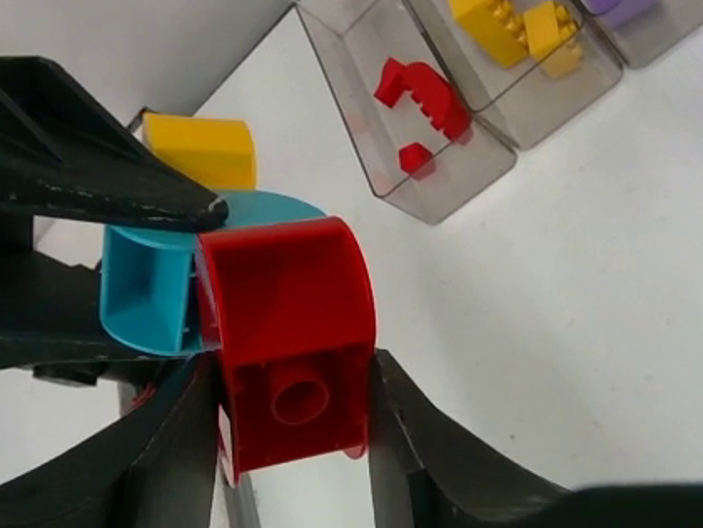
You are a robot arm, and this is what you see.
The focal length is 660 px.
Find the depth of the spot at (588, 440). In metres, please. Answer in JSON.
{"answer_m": 0.352}
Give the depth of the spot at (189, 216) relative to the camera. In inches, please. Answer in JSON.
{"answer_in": 6.3}
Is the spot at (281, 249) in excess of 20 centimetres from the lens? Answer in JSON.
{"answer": false}
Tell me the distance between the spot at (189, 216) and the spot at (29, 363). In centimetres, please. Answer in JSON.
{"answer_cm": 6.1}
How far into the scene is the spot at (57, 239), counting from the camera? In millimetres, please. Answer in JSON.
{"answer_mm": 840}
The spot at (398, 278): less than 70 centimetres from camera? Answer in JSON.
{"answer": true}
